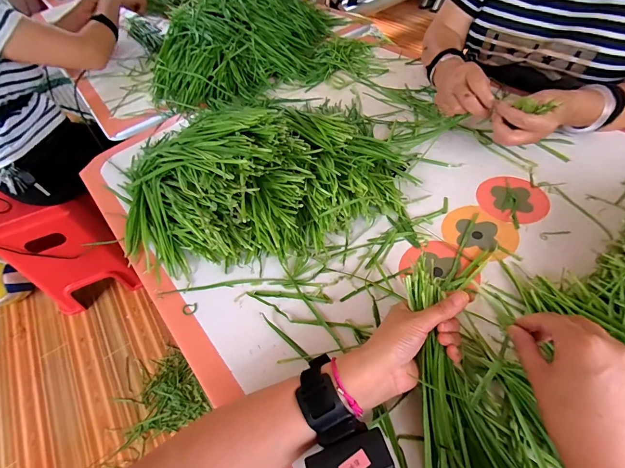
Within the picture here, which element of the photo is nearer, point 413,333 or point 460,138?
point 413,333

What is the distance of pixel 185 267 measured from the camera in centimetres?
44.6

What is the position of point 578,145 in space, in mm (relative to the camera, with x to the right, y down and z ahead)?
(450, -151, 554)

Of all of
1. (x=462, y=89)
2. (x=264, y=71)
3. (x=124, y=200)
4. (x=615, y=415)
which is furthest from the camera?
(x=264, y=71)

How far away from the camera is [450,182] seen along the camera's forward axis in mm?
515

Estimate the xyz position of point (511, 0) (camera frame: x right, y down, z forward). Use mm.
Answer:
(382, -449, 625)

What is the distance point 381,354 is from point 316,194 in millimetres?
228

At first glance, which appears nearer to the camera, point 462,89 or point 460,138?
point 462,89

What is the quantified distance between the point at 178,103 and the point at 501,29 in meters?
0.698

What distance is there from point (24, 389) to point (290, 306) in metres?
1.374

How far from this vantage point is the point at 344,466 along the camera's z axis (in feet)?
0.842

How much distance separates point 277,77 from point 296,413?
2.390 feet

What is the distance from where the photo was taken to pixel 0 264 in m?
1.203

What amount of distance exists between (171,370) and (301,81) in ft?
3.332

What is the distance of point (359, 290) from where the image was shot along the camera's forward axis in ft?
1.334

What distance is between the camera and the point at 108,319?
4.091 feet

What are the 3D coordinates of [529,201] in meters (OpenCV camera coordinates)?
(0.321, -0.047, 0.480)

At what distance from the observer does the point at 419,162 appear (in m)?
0.539

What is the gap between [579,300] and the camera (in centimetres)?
35.8

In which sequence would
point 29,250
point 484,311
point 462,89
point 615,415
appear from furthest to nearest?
point 29,250 → point 462,89 → point 484,311 → point 615,415

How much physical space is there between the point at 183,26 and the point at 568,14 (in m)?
0.831

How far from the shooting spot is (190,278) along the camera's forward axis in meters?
0.438

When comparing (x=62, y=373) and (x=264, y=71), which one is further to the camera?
(x=62, y=373)
